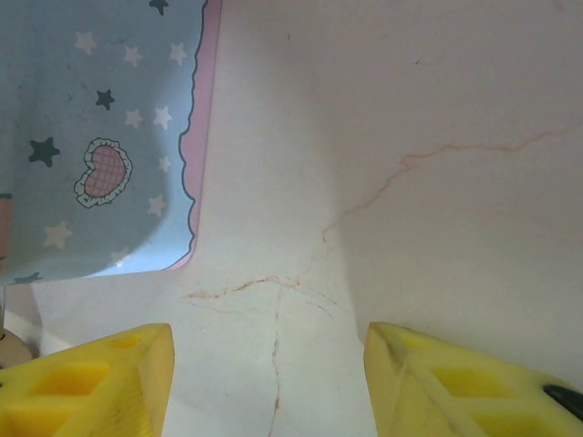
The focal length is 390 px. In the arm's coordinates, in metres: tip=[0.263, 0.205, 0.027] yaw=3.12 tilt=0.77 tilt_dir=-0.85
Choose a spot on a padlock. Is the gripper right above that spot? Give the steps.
Padlock: at (6, 348)
Spot straight below the gripper: (299, 331)
Gap right in the image ≈ -0.143 m
Gap up in the image ≈ -0.027 m
Image right, in the arm's axes = (cos(yaw), sin(yaw)) = (cos(3.12), sin(3.12)) = (-1.000, 0.022)
Image up, in the arm's axes = (-sin(yaw), cos(yaw)) = (-0.022, -1.000)
Move = gap right × image right + gap up × image up = -0.143 × (-1.000, 0.022) + (-0.027) × (-0.022, -1.000) = (0.144, 0.024) m
Target = tip + move = (0.263, 0.205) + (0.144, 0.024) = (0.407, 0.229) m
Distance to move = √(0.144² + 0.024²) = 0.146 m
Lined up (within 0.02 m)? 0.146 ≥ 0.02, so no
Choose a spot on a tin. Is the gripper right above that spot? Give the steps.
Tin: at (80, 116)
Spot straight below the gripper: (299, 331)
Gap right in the image ≈ -0.027 m
Gap up in the image ≈ 0.051 m
Image right, in the arm's axes = (cos(yaw), sin(yaw)) = (cos(3.12), sin(3.12)) = (-1.000, 0.022)
Image up, in the arm's axes = (-sin(yaw), cos(yaw)) = (-0.022, -1.000)
Move = gap right × image right + gap up × image up = -0.027 × (-1.000, 0.022) + 0.051 × (-0.022, -1.000) = (0.026, -0.052) m
Target = tip + move = (0.263, 0.205) + (0.026, -0.052) = (0.289, 0.153) m
Distance to move = √(0.026² + (-0.052)²) = 0.058 m
Lined up (within 0.02 m)? 0.058 ≥ 0.02, so no
